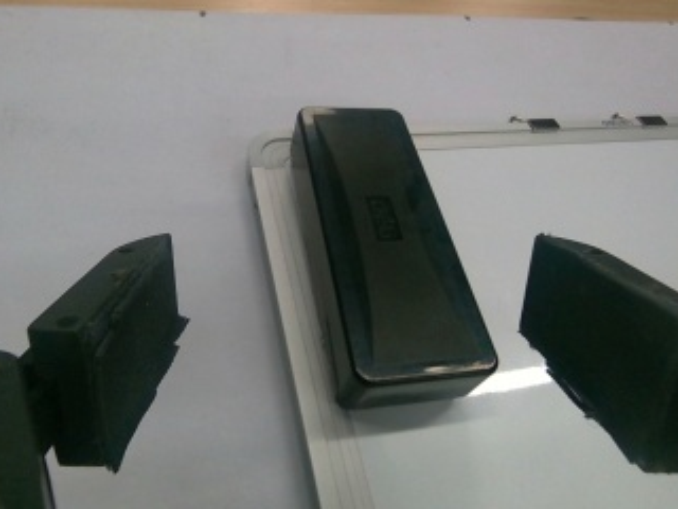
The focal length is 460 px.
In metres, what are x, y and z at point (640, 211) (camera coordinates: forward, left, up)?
(0.260, -0.162, 0.023)

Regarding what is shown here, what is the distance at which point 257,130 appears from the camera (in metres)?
0.246

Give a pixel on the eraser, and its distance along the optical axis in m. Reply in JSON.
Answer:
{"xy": [390, 249], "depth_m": 0.167}

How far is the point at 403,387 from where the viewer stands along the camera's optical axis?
0.147 meters

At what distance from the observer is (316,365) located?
0.168 meters

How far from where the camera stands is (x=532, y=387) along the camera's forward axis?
0.617ft

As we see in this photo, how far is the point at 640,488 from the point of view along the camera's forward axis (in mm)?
174

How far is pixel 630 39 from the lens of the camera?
384mm

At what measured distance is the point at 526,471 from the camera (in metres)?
0.168

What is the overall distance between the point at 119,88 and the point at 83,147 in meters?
0.049

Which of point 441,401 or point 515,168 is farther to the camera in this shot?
point 515,168

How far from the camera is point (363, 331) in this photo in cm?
15.0

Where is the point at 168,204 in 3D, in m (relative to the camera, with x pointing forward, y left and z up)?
(0.206, 0.079, 0.023)

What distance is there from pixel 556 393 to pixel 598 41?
31.0cm

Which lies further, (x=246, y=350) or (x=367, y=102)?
(x=367, y=102)

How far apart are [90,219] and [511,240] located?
19.7 cm

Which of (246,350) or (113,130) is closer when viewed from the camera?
(246,350)
